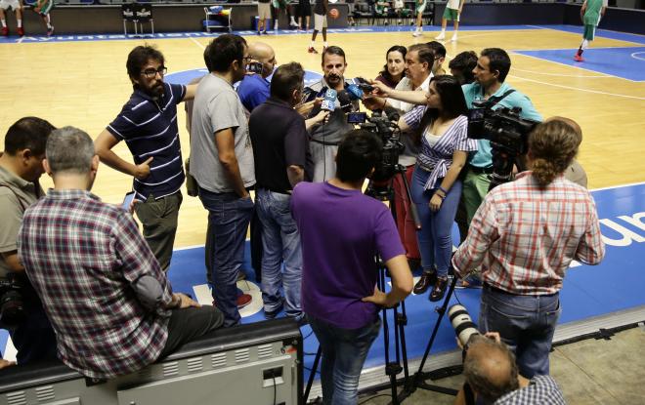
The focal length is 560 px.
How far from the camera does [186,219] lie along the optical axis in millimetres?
5828

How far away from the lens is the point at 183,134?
8.11 m

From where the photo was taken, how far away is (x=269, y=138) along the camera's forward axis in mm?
3588

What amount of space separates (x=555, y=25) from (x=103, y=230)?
75.8ft

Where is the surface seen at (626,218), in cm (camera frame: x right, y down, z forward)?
(320, 16, 586)

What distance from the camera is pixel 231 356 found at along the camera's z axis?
2.65m

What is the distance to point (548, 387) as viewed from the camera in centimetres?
223

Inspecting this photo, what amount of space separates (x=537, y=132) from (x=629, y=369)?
2165 mm

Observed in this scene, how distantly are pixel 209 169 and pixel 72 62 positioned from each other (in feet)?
35.7

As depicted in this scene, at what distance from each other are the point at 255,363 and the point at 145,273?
76 cm

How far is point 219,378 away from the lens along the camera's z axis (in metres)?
2.65

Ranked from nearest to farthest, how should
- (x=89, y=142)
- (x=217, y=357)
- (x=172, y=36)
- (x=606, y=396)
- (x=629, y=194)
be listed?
(x=89, y=142)
(x=217, y=357)
(x=606, y=396)
(x=629, y=194)
(x=172, y=36)

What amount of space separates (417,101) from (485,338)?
7.29 ft

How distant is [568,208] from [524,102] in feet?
5.63

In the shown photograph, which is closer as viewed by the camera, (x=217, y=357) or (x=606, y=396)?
(x=217, y=357)

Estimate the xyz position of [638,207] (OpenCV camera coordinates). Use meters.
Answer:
(3.47, 0.05, 6.11)

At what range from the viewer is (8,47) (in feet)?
47.4

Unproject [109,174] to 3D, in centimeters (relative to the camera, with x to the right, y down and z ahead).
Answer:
(-259, -35, 680)

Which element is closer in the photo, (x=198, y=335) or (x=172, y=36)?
(x=198, y=335)

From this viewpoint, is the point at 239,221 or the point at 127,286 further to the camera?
the point at 239,221

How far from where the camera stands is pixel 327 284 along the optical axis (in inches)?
103

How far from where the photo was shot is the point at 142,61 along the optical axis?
3.45 metres

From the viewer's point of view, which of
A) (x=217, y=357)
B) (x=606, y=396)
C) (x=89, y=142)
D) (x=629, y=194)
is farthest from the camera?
(x=629, y=194)
